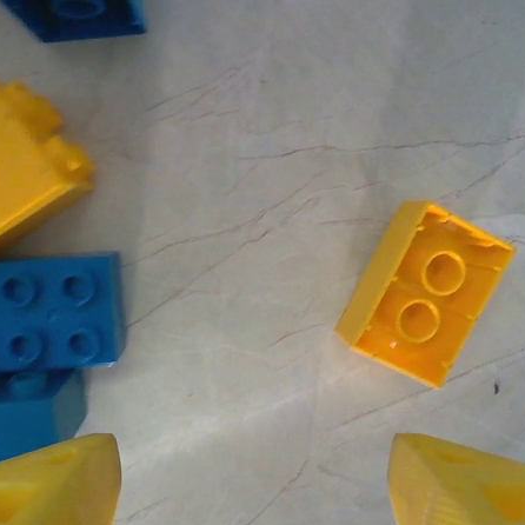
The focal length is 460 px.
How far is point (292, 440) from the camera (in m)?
0.16
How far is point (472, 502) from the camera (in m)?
0.06
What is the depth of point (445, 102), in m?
0.15
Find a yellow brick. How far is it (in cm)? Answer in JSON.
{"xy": [437, 267], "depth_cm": 14.0}
